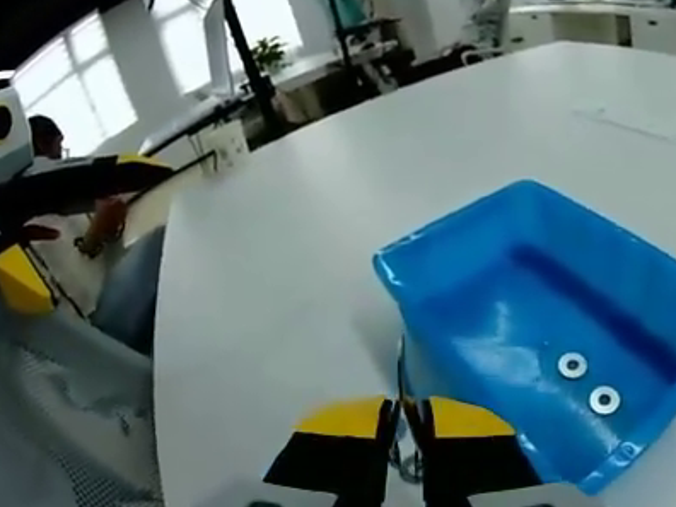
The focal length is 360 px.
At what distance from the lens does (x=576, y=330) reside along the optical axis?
170 mm

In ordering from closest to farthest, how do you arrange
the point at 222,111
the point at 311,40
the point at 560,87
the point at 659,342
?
the point at 659,342 → the point at 560,87 → the point at 222,111 → the point at 311,40

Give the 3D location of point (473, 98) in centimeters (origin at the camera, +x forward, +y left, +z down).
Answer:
(55.5, -23.1, -27.2)

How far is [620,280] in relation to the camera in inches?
6.03

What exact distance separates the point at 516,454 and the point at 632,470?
4.46 inches

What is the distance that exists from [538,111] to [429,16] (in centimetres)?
439.9

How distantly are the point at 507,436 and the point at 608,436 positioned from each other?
0.102 meters

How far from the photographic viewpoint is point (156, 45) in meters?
3.211

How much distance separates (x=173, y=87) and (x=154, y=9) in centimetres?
100.5

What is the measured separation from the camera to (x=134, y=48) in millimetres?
3138

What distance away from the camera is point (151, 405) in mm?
260

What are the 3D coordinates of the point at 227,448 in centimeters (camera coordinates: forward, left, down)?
(19.8, 7.4, 12.2)

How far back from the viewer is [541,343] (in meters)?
0.174

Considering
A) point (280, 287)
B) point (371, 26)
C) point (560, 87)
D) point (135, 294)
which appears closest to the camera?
point (280, 287)

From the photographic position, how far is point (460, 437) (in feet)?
0.253

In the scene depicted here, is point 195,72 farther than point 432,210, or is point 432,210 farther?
point 195,72

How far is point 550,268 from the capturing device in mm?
208

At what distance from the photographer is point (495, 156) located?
14.39 inches

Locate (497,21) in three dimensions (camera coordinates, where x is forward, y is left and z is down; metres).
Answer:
(1.738, -0.942, -1.451)

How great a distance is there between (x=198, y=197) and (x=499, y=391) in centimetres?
57.8

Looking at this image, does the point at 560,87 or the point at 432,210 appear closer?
the point at 432,210

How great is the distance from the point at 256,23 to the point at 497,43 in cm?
292.0

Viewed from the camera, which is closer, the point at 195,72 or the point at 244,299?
the point at 244,299
